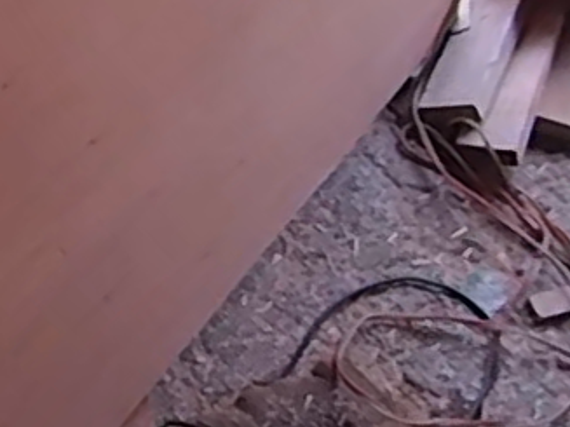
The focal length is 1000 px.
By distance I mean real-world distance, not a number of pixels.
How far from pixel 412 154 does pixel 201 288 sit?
0.374 m

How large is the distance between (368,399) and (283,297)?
15.9cm

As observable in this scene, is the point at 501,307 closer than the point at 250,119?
No

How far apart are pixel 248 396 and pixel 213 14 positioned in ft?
1.384

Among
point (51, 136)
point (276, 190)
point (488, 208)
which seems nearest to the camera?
point (51, 136)

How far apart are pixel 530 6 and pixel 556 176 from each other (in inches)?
8.90

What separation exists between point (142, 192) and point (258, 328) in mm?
317

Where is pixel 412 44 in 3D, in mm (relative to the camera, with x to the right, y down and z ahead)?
(166, -222, 1321)

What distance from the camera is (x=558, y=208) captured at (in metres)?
1.272

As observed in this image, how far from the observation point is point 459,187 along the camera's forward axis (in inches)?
49.20

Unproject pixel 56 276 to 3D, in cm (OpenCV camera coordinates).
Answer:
(-18.2, 5.0, 79.2)

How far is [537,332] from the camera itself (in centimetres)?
116.0

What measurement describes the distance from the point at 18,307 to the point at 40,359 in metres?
0.075

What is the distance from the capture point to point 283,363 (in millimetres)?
1085

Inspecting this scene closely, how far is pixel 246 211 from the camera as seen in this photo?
1059 mm

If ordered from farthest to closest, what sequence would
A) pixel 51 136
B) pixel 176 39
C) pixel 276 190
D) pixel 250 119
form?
pixel 276 190 > pixel 250 119 > pixel 176 39 > pixel 51 136

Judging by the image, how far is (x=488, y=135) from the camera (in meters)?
1.247

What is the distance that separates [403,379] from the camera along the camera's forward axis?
3.623 feet

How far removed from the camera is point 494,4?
136.8cm

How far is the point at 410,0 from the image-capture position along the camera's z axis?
1.274 metres

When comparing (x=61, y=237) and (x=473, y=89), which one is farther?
(x=473, y=89)

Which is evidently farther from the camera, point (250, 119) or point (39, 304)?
point (250, 119)

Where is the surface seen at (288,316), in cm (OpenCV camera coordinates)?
(0.3, 11.3, 112.5)
